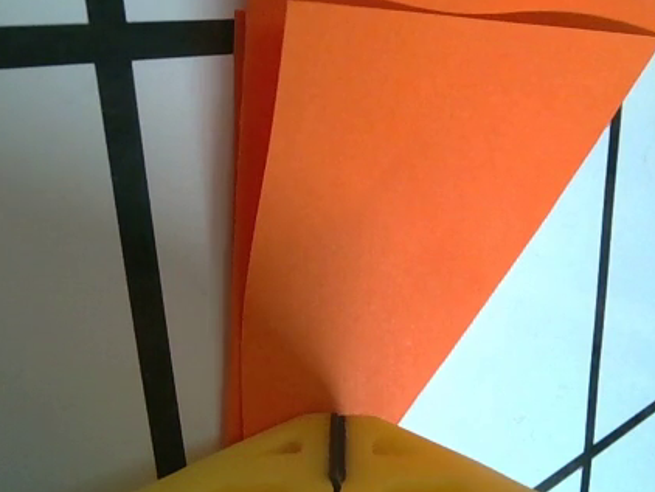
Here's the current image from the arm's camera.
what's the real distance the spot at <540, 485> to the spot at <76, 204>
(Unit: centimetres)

12.1 centimeters.

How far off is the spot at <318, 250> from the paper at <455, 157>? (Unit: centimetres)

2.8 centimeters.

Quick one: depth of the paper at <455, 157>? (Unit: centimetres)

9.5 centimeters.

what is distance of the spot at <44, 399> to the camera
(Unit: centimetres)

6.9 centimeters.

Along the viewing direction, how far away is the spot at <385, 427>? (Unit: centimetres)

8.6 centimeters.

